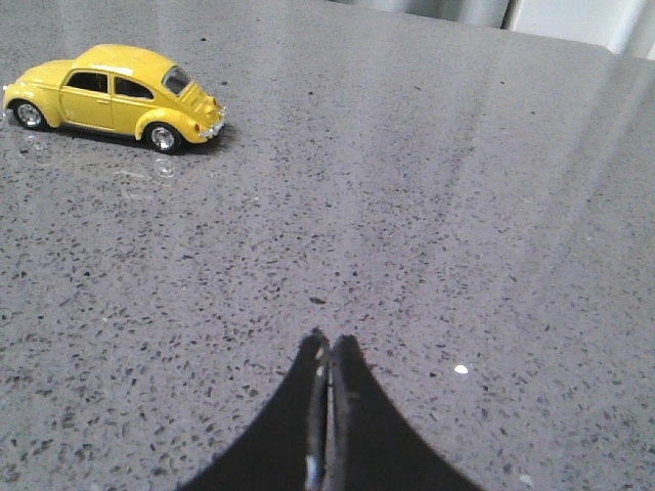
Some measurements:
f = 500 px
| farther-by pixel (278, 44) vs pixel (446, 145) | 11.6 centimeters. |
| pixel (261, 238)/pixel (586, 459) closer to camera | Pixel (586, 459). |
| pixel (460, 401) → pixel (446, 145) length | 19.3 centimeters. |
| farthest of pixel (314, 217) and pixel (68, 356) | Pixel (314, 217). |
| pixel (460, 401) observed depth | 16.3 centimeters. |
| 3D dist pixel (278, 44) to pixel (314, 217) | 25.6 centimeters. |
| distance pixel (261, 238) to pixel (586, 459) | 14.1 centimeters. |
